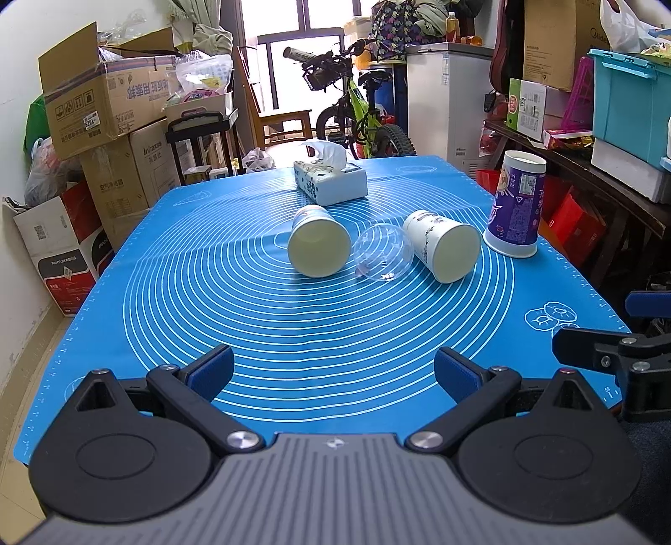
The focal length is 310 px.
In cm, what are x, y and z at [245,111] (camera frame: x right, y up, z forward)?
(-60.5, 108.9, 183.3)

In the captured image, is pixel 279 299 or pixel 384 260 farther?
pixel 384 260

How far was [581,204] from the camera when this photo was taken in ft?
2.42

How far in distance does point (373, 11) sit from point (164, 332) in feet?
7.85

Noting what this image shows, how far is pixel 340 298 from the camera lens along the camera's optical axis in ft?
1.06

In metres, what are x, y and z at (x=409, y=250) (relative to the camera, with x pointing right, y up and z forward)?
(0.083, 0.028, 0.348)

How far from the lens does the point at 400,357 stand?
25.7cm

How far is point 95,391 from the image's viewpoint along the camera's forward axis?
0.07 metres

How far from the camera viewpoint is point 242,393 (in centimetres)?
23.7

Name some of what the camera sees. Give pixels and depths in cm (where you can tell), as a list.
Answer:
- green bike (361,109)
- clear plastic cup (382,257)
- blue silicone mat (319,336): 28.4 cm
- tissue box (331,181): 48.5 cm

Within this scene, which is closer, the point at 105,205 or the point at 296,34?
the point at 105,205

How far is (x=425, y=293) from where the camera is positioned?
0.32 m

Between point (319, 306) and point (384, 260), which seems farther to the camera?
point (384, 260)

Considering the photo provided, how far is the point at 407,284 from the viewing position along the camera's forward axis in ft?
1.09

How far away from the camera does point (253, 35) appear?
2059 mm

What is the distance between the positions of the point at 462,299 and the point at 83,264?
1154 millimetres

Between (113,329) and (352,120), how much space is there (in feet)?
5.15

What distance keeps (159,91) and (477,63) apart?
1.35m
